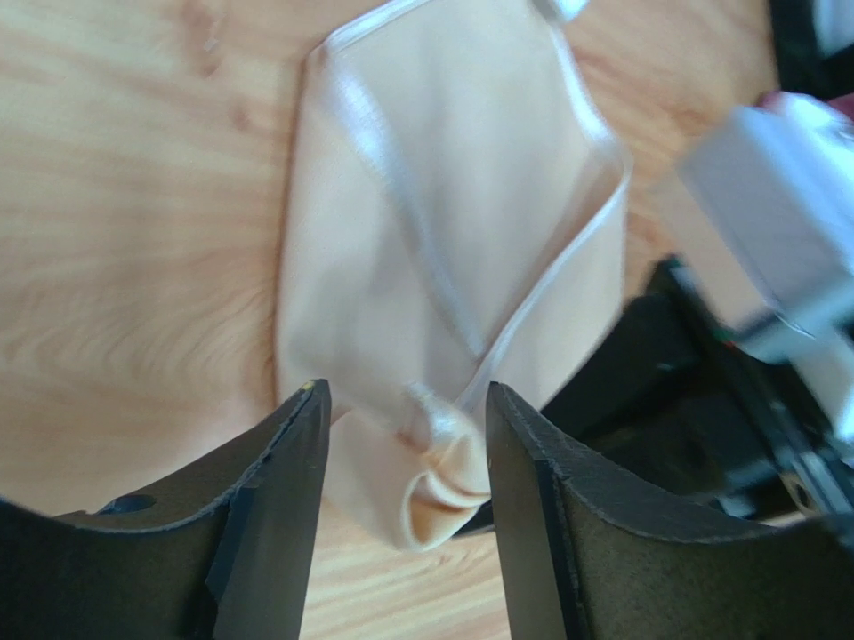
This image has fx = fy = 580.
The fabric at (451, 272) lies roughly 131mm from the fingertips.
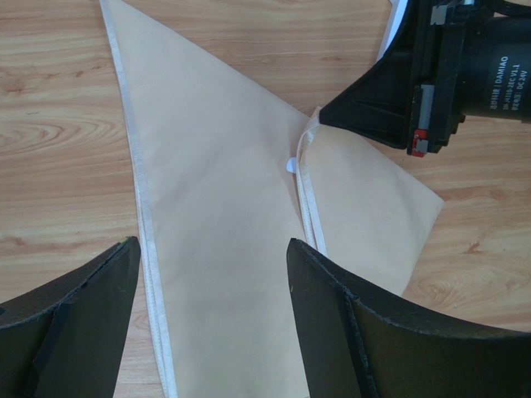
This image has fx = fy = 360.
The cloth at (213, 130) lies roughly 263mm from the fingertips.
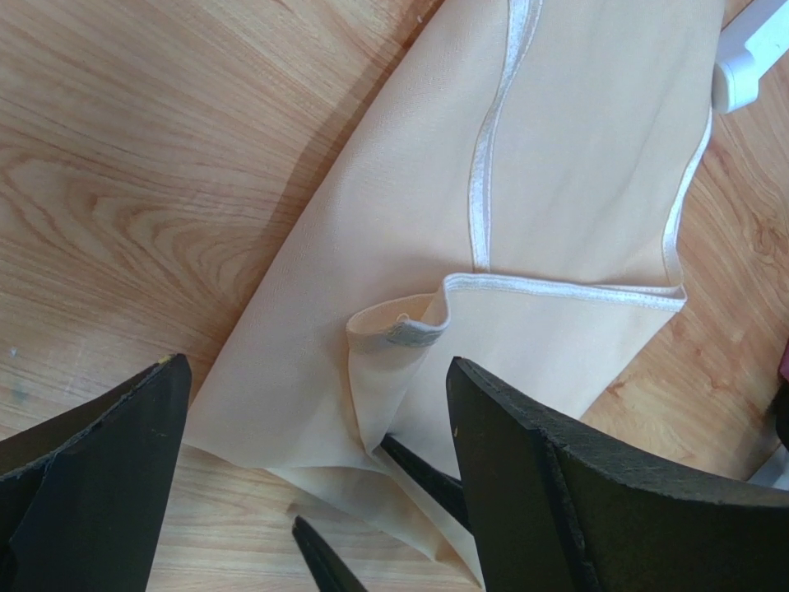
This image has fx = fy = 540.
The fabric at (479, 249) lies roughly 126mm from the fingertips.
